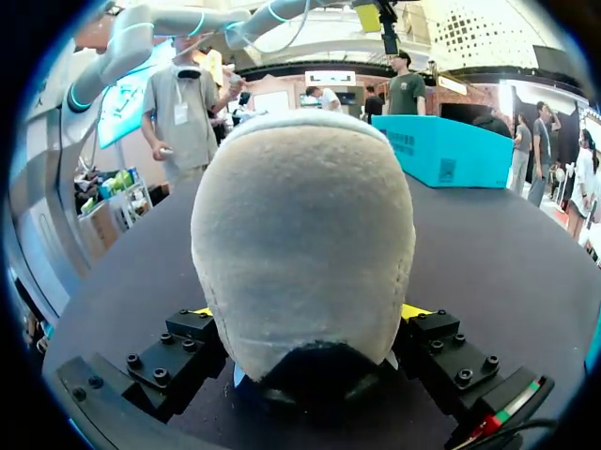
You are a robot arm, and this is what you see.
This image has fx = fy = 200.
how far away is point (200,315) from the camera in this shot
Reply in plain English.
The distance between the lens and point (200,315) is 75 millimeters.
how far away is point (460,303) from the camera in this shot
Reply in plain English.
The distance between the lens and point (460,303) is 117 millimeters.
how far away is point (438,327) from the camera in this shot
Reply in plain English.
The distance between the lens and point (438,327) is 61 millimeters.
how far away is point (452,276) from the camera in this shot
Reply in plain English.
The distance between the lens and point (452,276) is 144 millimeters.
